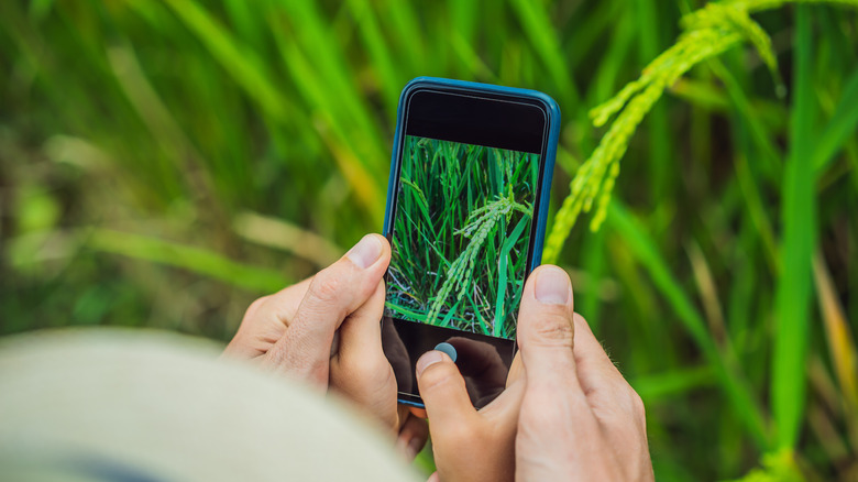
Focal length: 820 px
Prompt: How far apart are the blue phone case at pixel (482,87) and the smartphone at pixel (464,226) in real space, point to point?
(a) 62.3 cm
(b) 14.1 cm
(c) 6.7 cm
(d) 29.6 cm
Response: c

Prompt: Planning a pinch grasp on the smartphone: how wide is it?
(a) 7.8 cm
(b) 16.6 cm
Response: a

Prompt: How far away from the viewer does the smartphone sit?
(a) 79.1 cm
(b) 157.1 cm
(c) 39.8 cm
(d) 20.0 cm
Response: c

Prompt: What's the depth to the blue phone case at pixel (482,87)?
(a) 13.2 cm
(b) 22.8 cm
(c) 67.5 cm
(d) 39.2 cm
Response: d

Prompt: Give me a length estimate for the smartphone.
(a) 7.6 cm
(b) 15.9 cm
(c) 11.0 cm
(d) 22.9 cm
Response: b

